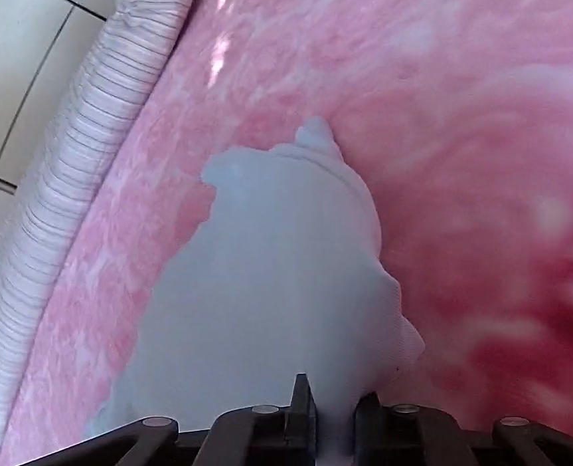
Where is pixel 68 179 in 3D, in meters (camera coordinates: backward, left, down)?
(-0.756, 0.357, -0.090)

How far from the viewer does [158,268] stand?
0.47 m

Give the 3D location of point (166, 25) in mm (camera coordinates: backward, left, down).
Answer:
(-700, 188, -317)

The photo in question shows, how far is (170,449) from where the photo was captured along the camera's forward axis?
0.08 m

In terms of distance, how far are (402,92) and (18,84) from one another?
1.97m

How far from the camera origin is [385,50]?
286mm

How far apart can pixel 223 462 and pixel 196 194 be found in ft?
1.26

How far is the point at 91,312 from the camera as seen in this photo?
612 mm

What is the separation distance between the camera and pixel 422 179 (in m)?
0.22

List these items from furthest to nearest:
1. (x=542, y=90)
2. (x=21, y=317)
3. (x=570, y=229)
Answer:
(x=21, y=317) > (x=542, y=90) > (x=570, y=229)

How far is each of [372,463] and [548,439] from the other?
1.36 inches

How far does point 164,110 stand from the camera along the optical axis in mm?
627

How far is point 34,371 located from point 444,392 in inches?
32.95

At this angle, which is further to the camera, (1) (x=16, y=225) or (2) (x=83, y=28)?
(2) (x=83, y=28)

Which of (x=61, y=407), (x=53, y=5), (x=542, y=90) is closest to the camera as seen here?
(x=542, y=90)

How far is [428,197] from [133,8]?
25.73 inches

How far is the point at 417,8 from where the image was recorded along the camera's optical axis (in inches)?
10.82

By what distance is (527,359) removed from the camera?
0.15m

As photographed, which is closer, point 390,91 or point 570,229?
point 570,229

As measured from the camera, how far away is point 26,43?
5.630 feet

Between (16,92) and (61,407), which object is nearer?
(61,407)

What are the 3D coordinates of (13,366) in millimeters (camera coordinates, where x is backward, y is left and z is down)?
(-852, 546, 251)

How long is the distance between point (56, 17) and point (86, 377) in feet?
5.63
